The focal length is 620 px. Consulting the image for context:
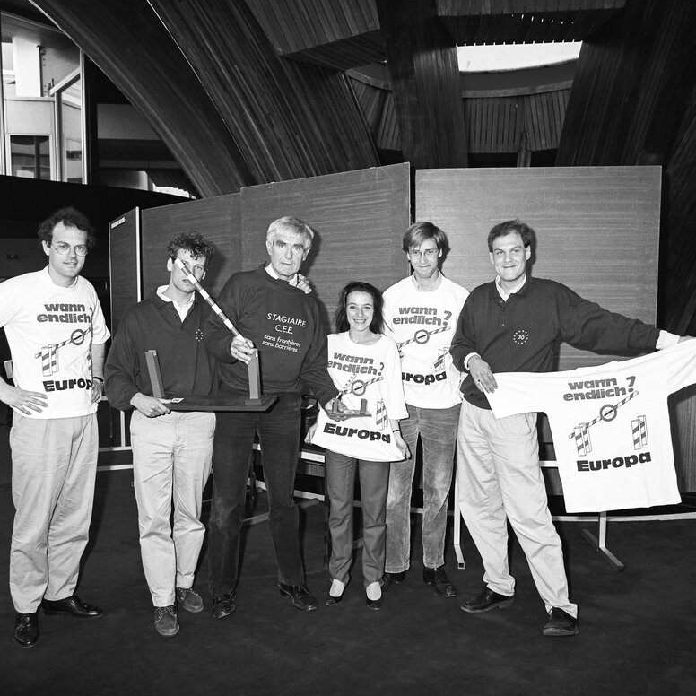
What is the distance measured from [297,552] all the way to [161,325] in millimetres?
1207

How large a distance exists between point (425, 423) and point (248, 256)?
7.49 ft

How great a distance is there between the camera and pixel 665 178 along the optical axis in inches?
196

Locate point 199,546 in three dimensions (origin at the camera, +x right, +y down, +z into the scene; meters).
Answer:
(-0.67, 0.90, 2.79)

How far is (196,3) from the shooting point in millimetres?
6109

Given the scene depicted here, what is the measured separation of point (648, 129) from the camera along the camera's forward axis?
497cm

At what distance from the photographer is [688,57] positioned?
452 cm

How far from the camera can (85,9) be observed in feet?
21.5

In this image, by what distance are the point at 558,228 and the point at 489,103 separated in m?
11.5

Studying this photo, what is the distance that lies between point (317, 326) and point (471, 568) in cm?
160

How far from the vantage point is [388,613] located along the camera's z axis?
277cm

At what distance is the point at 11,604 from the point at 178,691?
1202 mm

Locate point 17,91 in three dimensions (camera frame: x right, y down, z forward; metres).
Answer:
(-5.69, -4.41, 10.63)

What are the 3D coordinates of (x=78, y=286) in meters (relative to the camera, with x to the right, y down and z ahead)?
(-1.19, -0.27, 2.72)

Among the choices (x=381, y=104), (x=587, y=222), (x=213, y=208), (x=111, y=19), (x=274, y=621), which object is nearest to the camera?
(x=274, y=621)

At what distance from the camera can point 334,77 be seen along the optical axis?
23.1 feet

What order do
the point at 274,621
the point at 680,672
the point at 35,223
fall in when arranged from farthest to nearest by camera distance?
the point at 35,223
the point at 274,621
the point at 680,672

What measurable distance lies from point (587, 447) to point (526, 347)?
0.52 metres

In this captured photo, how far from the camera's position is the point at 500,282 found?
2714 millimetres

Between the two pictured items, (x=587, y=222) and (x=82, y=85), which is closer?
(x=587, y=222)

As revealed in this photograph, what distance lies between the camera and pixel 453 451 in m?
2.98

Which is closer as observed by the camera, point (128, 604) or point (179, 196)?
point (128, 604)

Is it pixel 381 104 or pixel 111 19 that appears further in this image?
pixel 381 104
